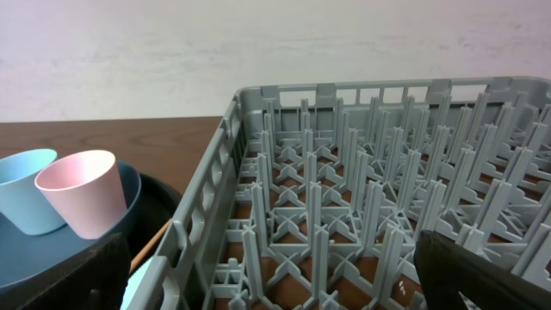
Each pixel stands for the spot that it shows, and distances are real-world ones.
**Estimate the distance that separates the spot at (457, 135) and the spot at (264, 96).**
289 millimetres

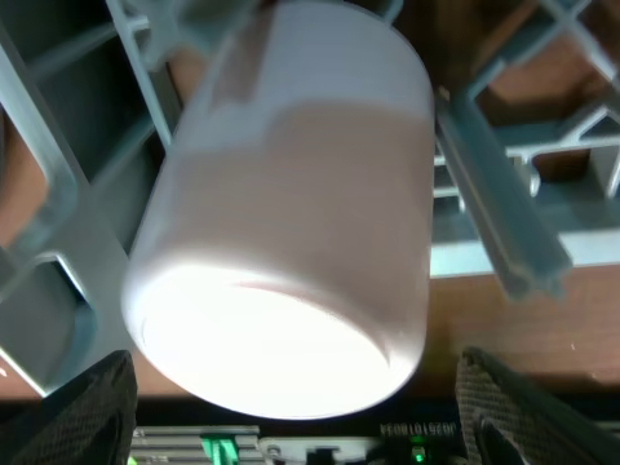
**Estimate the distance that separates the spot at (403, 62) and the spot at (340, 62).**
22 millimetres

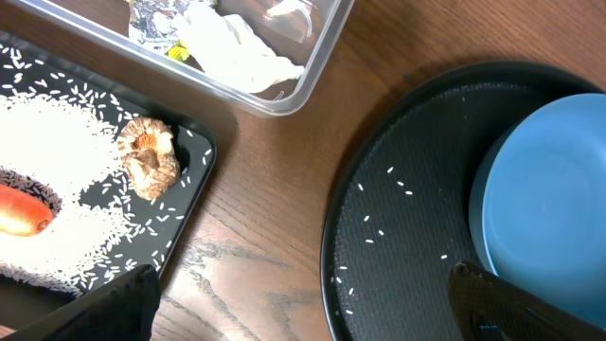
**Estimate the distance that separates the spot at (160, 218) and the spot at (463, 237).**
278 millimetres

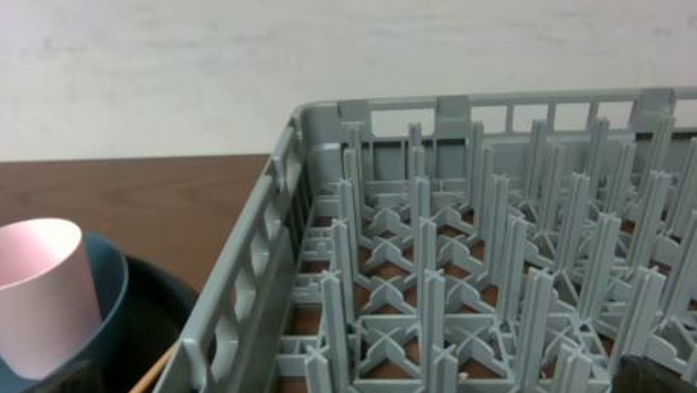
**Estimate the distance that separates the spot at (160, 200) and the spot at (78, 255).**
253 millimetres

